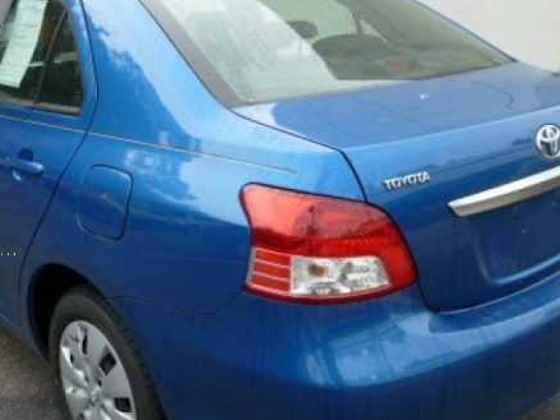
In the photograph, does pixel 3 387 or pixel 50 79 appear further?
pixel 3 387

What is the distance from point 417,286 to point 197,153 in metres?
0.64

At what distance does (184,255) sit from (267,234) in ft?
0.83

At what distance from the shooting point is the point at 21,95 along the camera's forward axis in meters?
2.78

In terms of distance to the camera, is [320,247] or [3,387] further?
[3,387]

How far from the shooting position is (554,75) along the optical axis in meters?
2.79

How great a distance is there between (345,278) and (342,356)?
18 cm

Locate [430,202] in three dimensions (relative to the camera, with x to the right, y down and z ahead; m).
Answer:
(0.36, -0.02, 1.97)

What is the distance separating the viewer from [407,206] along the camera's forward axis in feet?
6.37

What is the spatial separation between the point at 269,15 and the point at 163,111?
0.68 m

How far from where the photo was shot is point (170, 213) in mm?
2070

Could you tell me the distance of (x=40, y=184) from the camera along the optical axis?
2.52 meters

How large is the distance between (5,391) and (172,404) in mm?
1280

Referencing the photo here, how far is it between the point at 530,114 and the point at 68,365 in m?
1.61

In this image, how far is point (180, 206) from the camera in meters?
2.05

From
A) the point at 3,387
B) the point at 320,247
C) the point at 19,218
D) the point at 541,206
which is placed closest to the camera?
the point at 320,247

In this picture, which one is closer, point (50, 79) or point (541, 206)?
point (541, 206)

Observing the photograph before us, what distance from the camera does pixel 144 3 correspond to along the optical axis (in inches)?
99.9

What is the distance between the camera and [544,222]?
226 cm

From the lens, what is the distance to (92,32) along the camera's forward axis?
2.51 m

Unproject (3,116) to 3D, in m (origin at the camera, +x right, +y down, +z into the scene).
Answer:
(-0.96, -0.32, 2.81)

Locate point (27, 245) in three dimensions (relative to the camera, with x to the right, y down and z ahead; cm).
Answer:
(-81, 11, 263)

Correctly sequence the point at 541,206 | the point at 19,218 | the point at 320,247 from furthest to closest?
1. the point at 19,218
2. the point at 541,206
3. the point at 320,247
